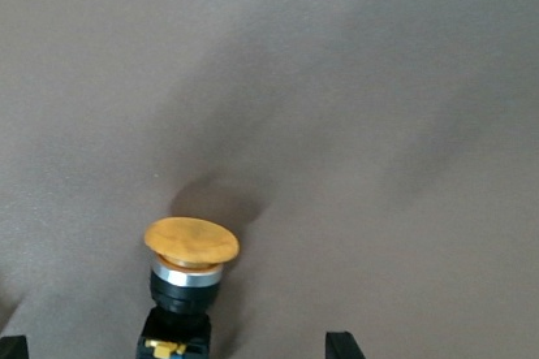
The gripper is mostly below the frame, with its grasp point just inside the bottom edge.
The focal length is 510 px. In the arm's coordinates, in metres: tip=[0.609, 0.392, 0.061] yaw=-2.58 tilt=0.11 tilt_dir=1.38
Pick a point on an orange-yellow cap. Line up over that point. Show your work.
Orange-yellow cap: at (192, 239)
Going straight down, the gripper lands at: (190, 293)
Offset right in the image ≈ 0.001 m
Offset up in the image ≈ 0.020 m
Image right, in the arm's axes = (cos(yaw), sin(yaw)) = (cos(-2.58), sin(-2.58)) = (-0.846, -0.533)
Image up, in the arm's axes = (-sin(yaw), cos(yaw)) = (0.533, -0.846)
Move = offset right · image right + offset up · image up = 0.001 · (-0.846, -0.533) + 0.020 · (0.533, -0.846) = (0.010, -0.017) m
New position = tip + move = (0.609, 0.392) + (0.010, -0.017) = (0.619, 0.375) m
Length of the move = √(0.010² + (-0.017)²) = 0.01972 m
Lined up already (within 0.02 m)? 0.01972 < 0.02, so yes
